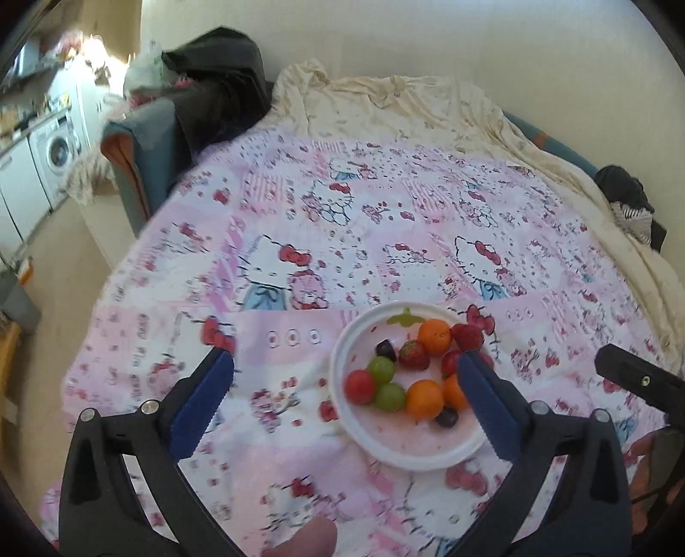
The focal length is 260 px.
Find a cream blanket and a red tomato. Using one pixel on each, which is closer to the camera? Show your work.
Cream blanket: pixel (429, 111), depth ≈ 106.6 cm
Red tomato: pixel (360, 385), depth ≈ 23.3 cm
Compare the depths: 23.3 < 106.6
Closer to the camera: red tomato
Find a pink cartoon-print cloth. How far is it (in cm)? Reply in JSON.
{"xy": [281, 236], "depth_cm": 37.5}
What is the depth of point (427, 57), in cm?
108.6
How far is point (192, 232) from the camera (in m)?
0.32
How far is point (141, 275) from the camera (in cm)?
25.5
